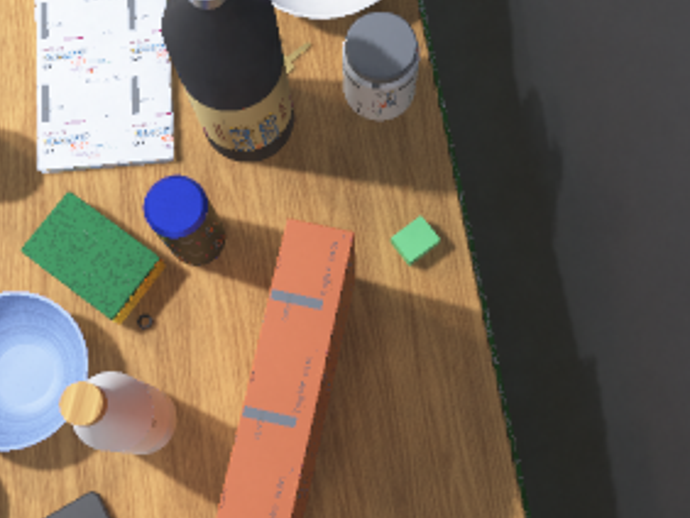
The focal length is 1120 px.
From the camera, how far is the can near (184,221)? -> 91 cm
Is the separation between the spot at (40,235) and the camera under 200 cm? Write 1 for yes and 0 for no. -> 1
hey which is further back, the spot at (289,414) or the bowl near (8,370) -> the bowl near (8,370)
The spot at (488,145) or the spot at (297,348): which one is nearer the camera? -> the spot at (297,348)
camera to the spot at (243,245) distance pls -> 104 cm
Roughly how much farther back than the spot at (258,470) is the spot at (541,50)? -> 25 cm
